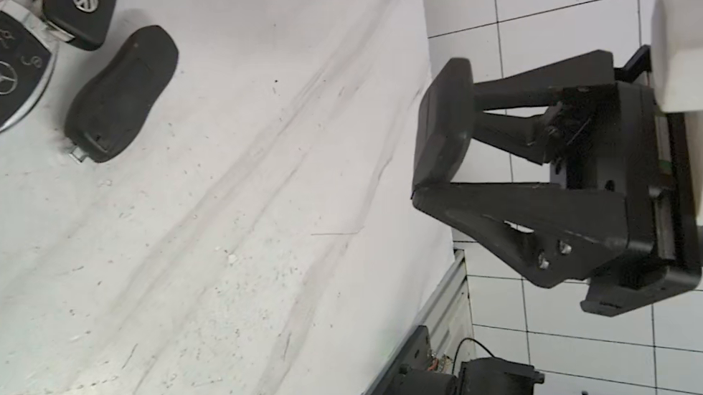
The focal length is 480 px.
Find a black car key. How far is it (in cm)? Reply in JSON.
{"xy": [111, 106], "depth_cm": 25.6}
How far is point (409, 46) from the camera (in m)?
0.572
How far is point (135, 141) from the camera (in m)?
0.284
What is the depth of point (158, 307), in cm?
29.4
